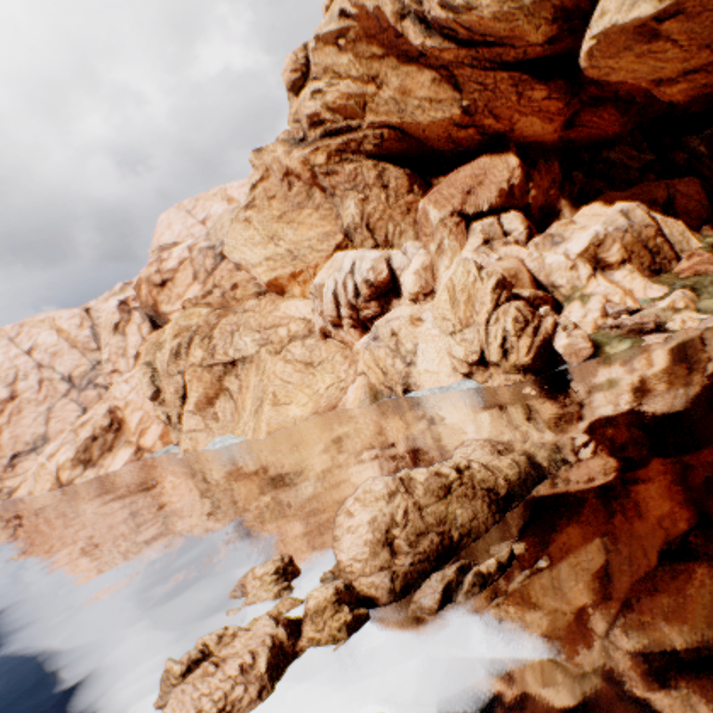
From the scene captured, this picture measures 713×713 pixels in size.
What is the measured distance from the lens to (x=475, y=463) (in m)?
16.5

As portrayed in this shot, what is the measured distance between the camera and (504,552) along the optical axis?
13.3 meters

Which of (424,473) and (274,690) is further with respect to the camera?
(424,473)

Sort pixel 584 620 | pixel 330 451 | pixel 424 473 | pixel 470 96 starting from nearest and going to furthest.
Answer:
pixel 584 620
pixel 424 473
pixel 330 451
pixel 470 96

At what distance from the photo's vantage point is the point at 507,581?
12.7m

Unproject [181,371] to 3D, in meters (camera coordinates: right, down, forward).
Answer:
(-19.64, 1.96, 62.25)

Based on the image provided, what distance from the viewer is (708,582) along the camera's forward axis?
10105 mm

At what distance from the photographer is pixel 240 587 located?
17581mm

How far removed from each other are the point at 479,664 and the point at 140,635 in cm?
1230

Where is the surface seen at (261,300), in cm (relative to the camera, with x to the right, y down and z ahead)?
(-1112, -635, 6532)

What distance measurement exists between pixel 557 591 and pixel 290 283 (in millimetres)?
54489

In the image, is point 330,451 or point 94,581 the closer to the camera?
point 94,581

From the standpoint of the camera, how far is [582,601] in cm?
1093

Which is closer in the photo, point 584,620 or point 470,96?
point 584,620

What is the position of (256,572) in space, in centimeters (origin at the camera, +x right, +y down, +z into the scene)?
(-324, 703, 1727)

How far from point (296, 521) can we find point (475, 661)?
13.7 m

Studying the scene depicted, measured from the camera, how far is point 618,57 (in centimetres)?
3279

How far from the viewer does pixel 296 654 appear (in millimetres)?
12910

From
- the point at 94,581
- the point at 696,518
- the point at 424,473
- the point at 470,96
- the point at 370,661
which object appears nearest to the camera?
the point at 370,661

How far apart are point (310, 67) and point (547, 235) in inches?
1067

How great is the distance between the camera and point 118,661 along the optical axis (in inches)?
640

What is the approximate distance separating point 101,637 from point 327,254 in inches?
1786

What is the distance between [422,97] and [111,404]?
56187 millimetres
